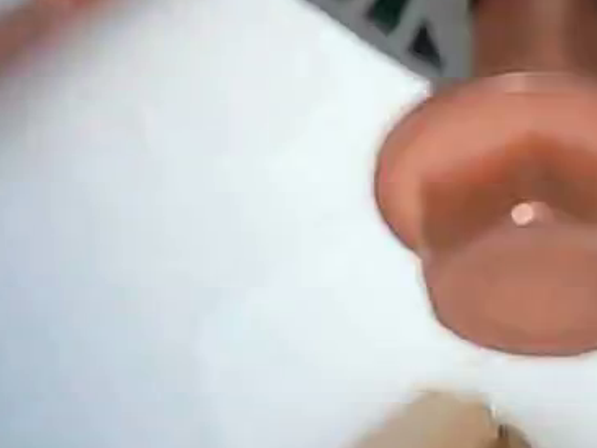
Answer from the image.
Looking through the camera, the surface at x=586, y=28 is about 79 millimetres away.
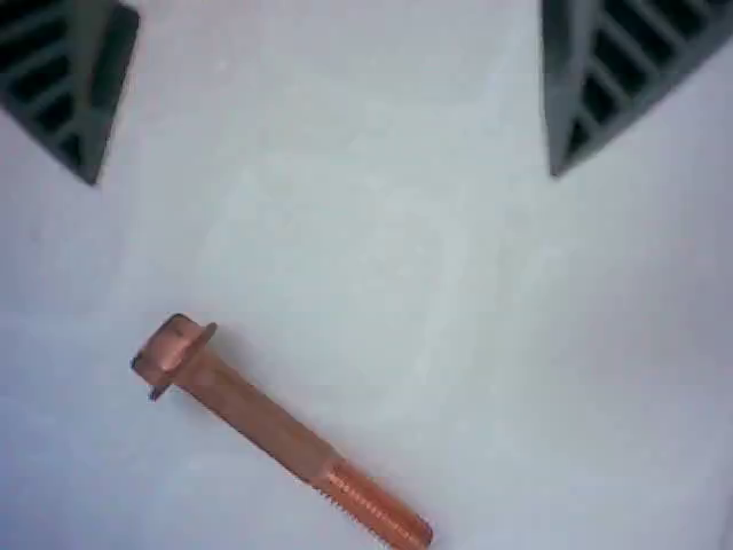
Looking through the camera, the surface at x=119, y=209 is about 246 millimetres away.
